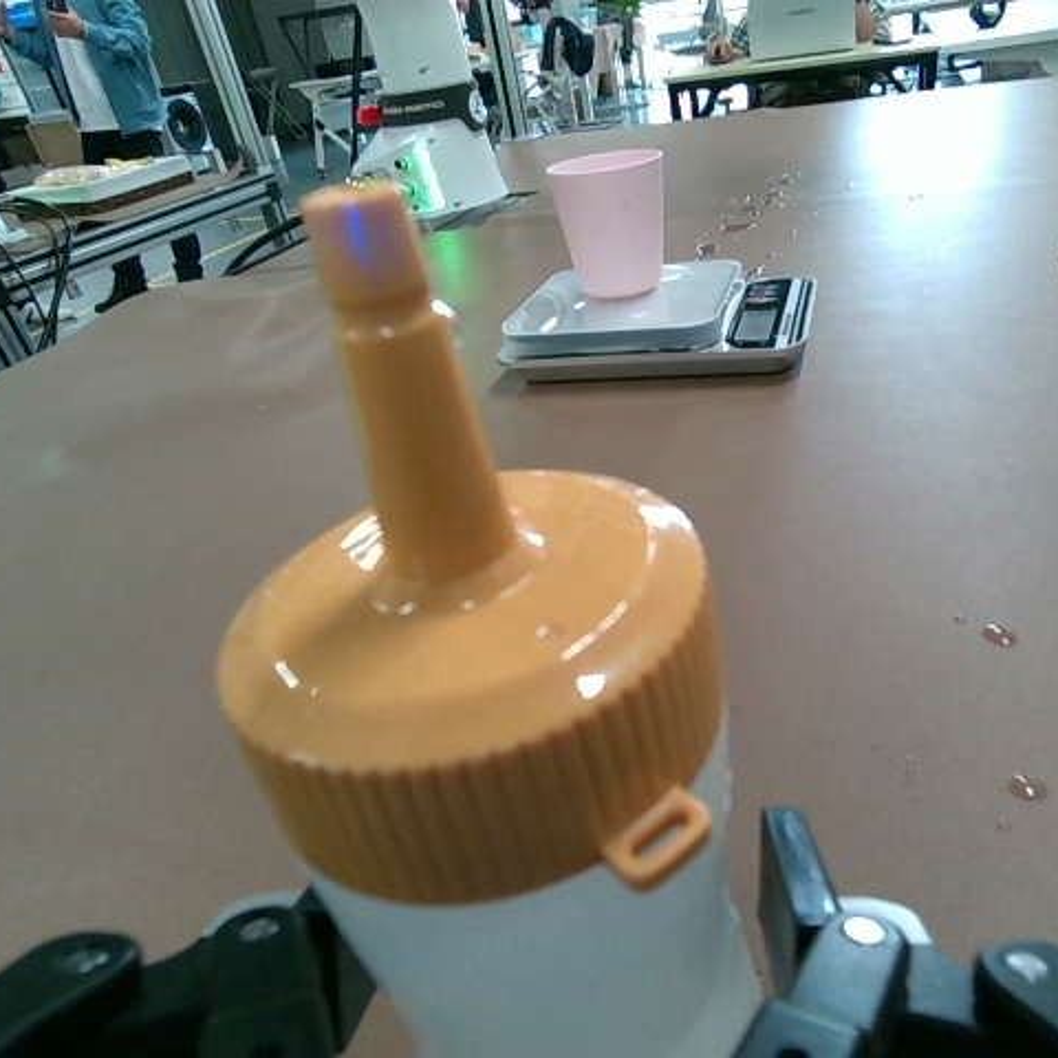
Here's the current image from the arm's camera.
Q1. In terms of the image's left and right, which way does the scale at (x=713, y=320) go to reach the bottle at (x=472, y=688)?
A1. left

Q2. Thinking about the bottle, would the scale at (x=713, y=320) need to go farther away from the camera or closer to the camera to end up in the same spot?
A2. closer

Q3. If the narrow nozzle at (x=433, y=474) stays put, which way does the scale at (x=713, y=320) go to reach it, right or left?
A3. left

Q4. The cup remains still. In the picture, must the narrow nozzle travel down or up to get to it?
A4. up

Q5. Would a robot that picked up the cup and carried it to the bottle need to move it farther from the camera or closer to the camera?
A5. closer

